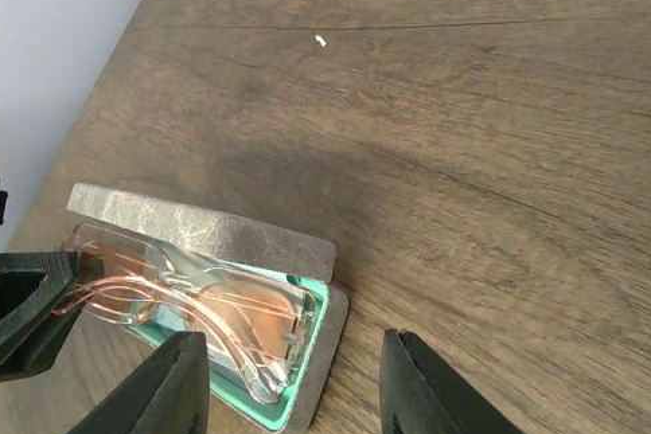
<question>what's the forward distance to the sunglasses at x=210, y=305 from the fingertips along the gripper's axis
Answer in cm. Leave out the unit.</question>
<answer>13</answer>
<question>lateral offset of the sunglasses at x=210, y=305 from the end effector's fingertips. Answer in cm. Leave out the unit. Use signs: + is right.</question>
<answer>-4</answer>
